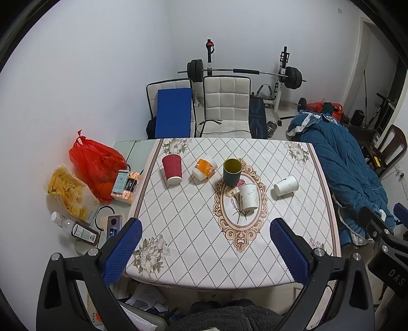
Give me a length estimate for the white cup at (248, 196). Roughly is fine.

Approx. 10 centimeters.

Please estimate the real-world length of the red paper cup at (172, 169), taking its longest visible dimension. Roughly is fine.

Approx. 13 centimeters.

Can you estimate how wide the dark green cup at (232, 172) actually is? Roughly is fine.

Approx. 6 centimeters.

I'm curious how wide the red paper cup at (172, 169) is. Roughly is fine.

Approx. 7 centimeters.

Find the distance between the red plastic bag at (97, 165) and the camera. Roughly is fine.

Approx. 56 centimeters.

